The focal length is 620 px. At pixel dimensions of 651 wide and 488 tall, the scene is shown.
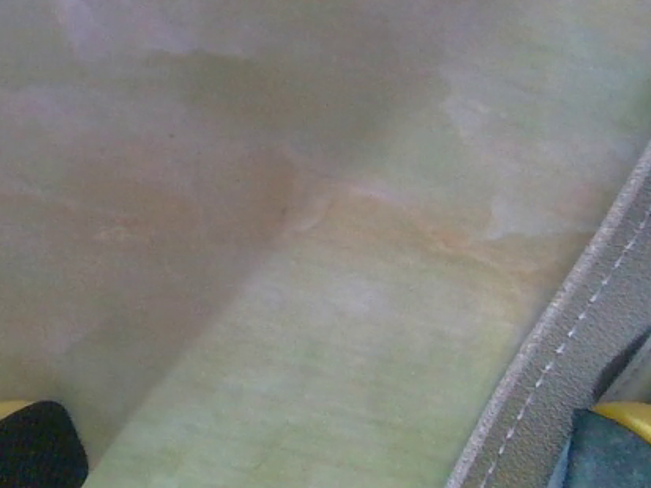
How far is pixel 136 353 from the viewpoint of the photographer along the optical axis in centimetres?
8.9

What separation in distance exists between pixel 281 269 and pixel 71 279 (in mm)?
29

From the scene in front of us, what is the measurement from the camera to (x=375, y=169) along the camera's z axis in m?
0.085

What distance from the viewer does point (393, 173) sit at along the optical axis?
8.5 cm

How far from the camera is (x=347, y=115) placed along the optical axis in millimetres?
83

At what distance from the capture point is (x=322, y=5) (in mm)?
79

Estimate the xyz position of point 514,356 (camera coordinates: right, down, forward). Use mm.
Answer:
(28, 16, 92)

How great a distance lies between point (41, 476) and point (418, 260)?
6.0cm

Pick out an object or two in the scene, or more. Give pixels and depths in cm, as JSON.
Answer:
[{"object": "counter", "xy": [205, 131], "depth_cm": 8.2}]

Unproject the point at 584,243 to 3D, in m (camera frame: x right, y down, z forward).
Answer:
(0.037, 0.000, 0.089)

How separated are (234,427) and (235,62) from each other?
2.05 inches

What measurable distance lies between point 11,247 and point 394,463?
0.063m

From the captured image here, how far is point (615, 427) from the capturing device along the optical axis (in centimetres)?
8.5

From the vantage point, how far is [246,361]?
0.090m

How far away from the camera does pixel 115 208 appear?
0.084m
